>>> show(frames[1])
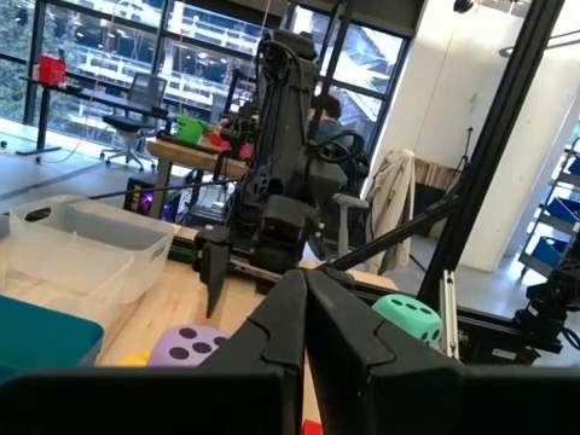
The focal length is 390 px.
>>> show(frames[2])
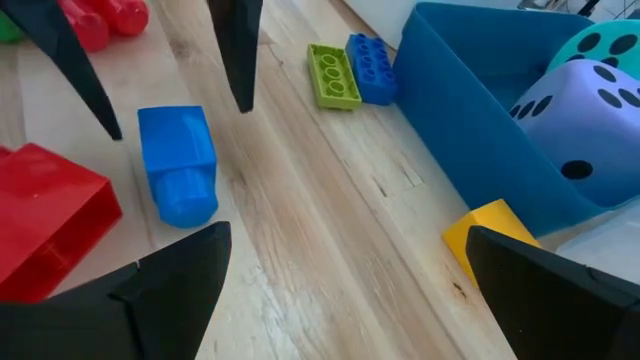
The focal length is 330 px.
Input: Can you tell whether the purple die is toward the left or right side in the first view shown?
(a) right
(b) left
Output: b
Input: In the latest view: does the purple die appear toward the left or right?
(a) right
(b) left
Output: a
